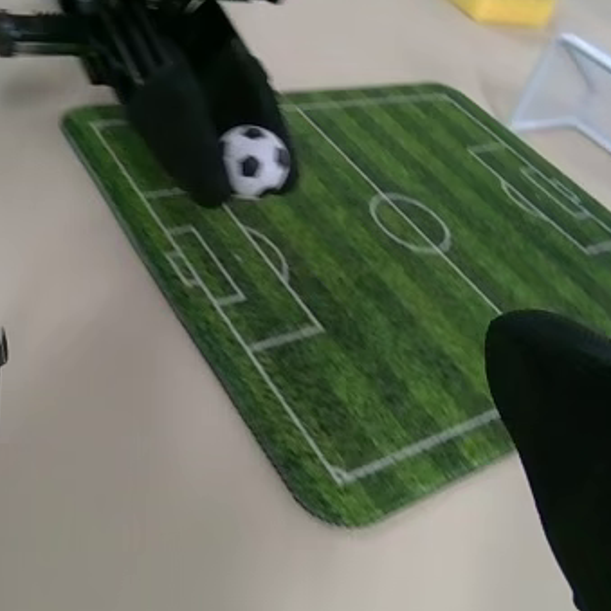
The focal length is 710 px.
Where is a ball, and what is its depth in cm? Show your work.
Location: (256, 157)
Edge pixels: (249, 125), (266, 194)
Size in the image = √((266 - 249)² + (194 - 125)²) = 71 px
True size ≈ 2.2 cm
Distance from the camera = focal length × true size / size in the image = 710 × 2.2 / 71 = 22.0 cm
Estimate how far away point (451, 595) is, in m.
0.177
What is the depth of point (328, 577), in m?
0.174
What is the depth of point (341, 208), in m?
0.288
